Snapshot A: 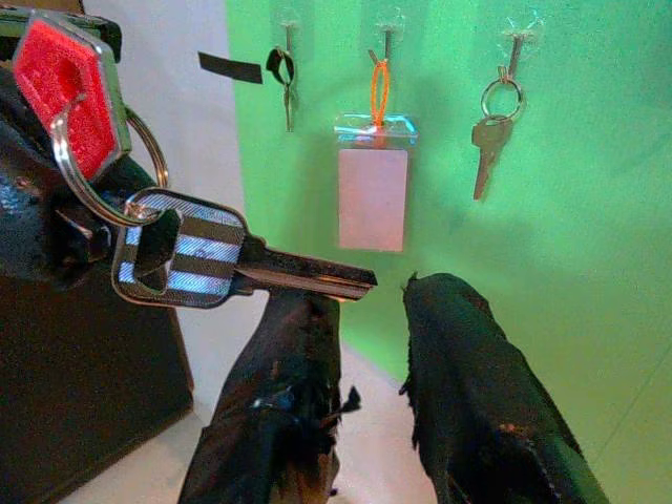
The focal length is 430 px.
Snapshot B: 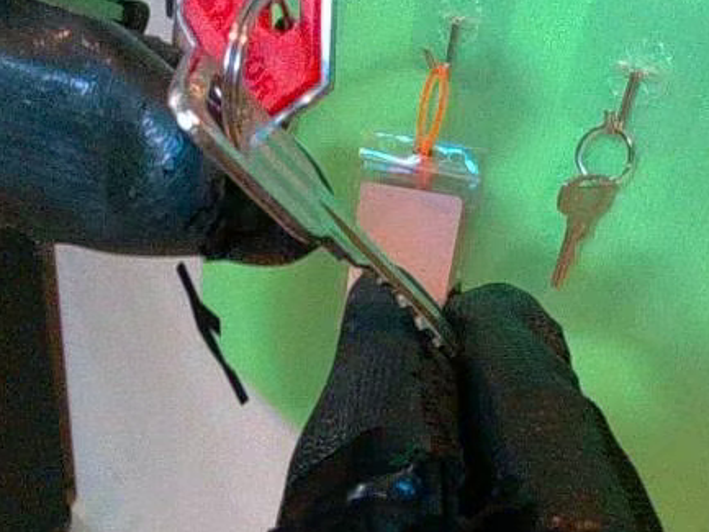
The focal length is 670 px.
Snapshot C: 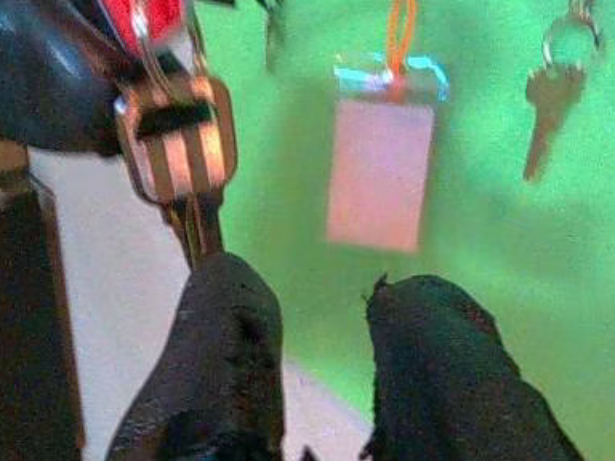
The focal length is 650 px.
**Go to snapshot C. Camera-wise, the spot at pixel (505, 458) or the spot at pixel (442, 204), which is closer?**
the spot at pixel (505, 458)

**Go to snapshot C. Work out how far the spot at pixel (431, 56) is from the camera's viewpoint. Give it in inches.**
11.5 inches

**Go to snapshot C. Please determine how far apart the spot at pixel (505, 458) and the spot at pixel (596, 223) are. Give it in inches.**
8.7 inches

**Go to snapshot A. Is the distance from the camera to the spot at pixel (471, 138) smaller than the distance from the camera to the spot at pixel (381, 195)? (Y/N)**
Y

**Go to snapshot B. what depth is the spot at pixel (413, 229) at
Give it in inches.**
11.5 inches

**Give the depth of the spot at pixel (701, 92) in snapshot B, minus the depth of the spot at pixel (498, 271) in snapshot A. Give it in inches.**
-2.1 inches

